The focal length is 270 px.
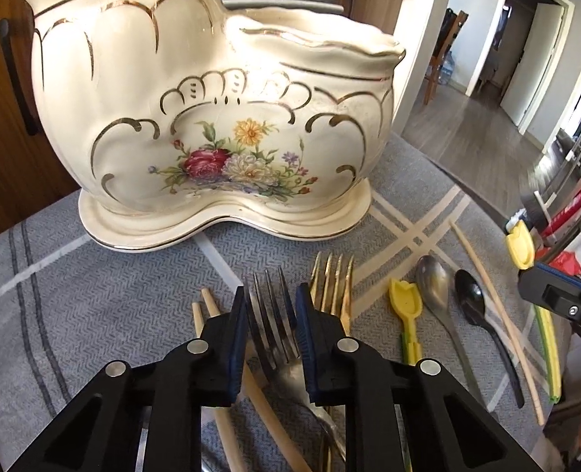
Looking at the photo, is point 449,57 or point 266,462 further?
point 449,57

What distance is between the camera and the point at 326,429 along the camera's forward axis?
0.329 ft

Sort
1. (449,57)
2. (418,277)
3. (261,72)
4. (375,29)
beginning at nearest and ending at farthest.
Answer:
(261,72), (375,29), (418,277), (449,57)

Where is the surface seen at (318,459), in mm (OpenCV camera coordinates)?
(15, 103, 94)

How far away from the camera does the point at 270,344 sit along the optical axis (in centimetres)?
12.3

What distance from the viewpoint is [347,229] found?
15.1 centimetres

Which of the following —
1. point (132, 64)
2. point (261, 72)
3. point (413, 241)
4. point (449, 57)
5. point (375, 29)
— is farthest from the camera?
point (449, 57)

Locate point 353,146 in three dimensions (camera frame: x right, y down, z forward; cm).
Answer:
(2.5, -3.5, 10.2)

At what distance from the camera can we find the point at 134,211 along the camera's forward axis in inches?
4.58

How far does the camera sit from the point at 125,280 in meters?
0.132

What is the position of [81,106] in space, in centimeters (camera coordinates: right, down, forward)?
(-6.7, -4.2, 6.2)

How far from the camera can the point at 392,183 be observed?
0.220m

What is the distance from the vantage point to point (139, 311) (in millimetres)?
124

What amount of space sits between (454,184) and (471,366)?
180mm

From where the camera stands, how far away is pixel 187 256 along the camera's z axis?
150mm

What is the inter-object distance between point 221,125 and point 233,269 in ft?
0.272

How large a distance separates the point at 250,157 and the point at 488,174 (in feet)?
5.843

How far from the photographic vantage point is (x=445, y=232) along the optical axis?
0.643 feet

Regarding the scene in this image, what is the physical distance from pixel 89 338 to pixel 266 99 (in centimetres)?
14.2

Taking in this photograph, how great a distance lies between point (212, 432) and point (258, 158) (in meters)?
0.122

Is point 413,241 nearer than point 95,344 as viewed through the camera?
No

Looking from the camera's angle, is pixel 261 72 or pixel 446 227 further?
pixel 446 227

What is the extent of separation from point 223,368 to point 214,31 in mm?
112
